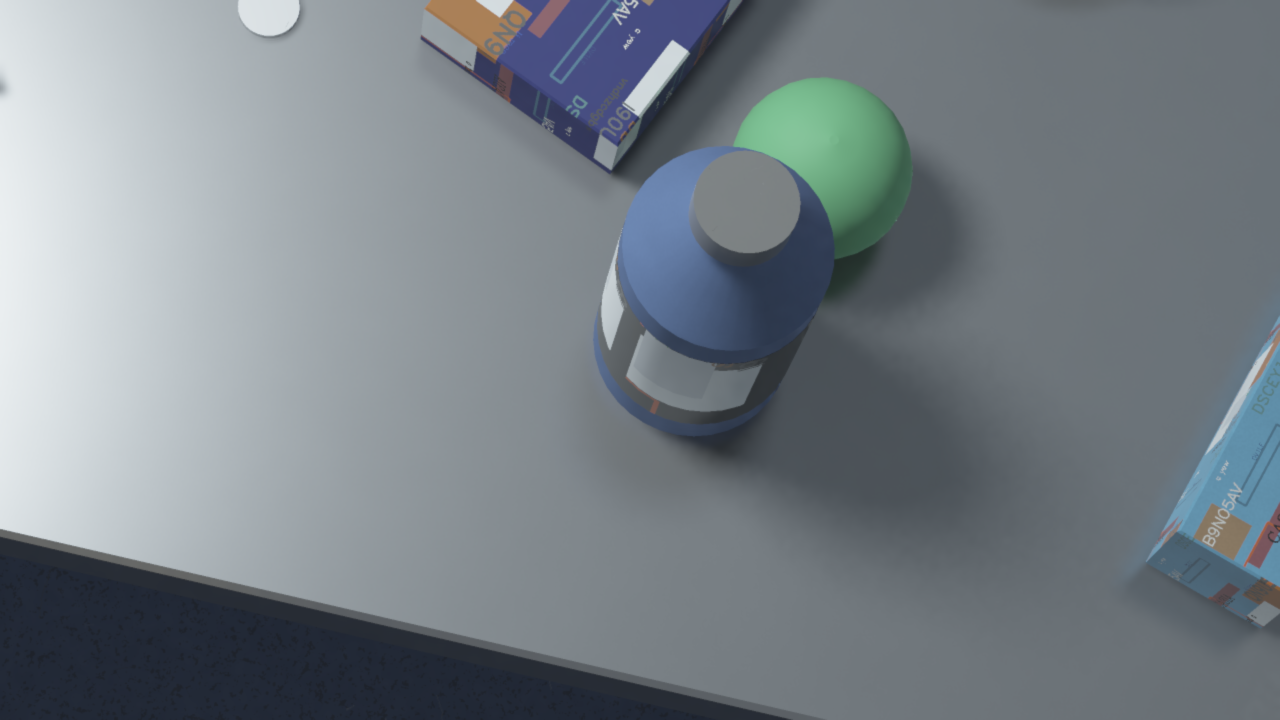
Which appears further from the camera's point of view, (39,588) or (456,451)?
(39,588)

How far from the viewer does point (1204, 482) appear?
1.18 metres

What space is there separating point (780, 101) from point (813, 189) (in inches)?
1.25

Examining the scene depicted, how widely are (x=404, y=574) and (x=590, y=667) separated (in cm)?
6.4

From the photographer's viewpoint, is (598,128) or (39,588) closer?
(598,128)

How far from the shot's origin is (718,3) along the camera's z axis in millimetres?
1225

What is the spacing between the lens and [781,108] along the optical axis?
119.6 centimetres

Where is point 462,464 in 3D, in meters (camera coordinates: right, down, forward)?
(-0.055, 0.032, 1.207)

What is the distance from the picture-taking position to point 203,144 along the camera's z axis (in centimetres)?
122.6

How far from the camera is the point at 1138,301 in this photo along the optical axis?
4.076ft

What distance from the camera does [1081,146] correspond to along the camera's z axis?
1255mm

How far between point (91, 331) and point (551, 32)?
17.0cm

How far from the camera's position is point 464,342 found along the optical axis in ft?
3.99

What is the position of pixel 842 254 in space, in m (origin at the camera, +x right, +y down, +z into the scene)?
(0.063, -0.033, 1.207)

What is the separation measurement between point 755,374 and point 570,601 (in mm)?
100

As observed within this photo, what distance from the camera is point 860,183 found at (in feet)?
3.90
